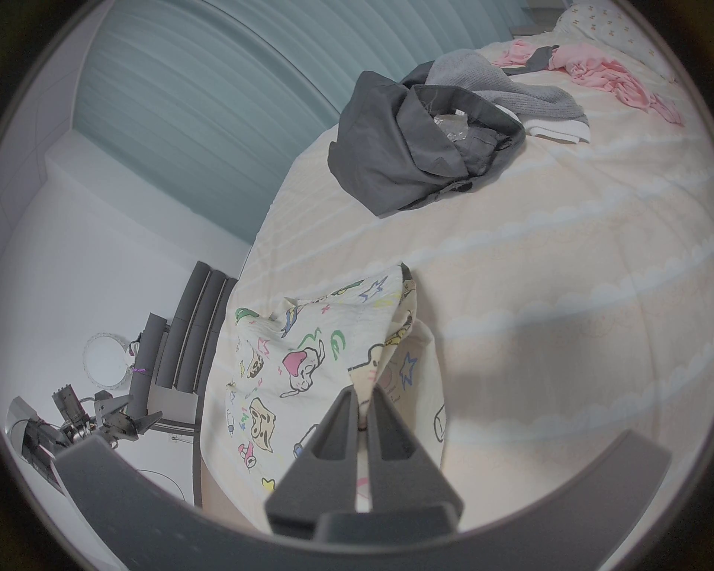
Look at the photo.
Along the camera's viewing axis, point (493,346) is 11.6 cm out.
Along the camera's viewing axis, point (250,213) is 170.9 cm out.
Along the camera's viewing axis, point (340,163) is 28.7 cm out.
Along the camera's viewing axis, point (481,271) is 14.3 cm out.
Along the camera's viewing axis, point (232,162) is 123.4 cm out.
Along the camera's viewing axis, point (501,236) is 14.1 cm out.
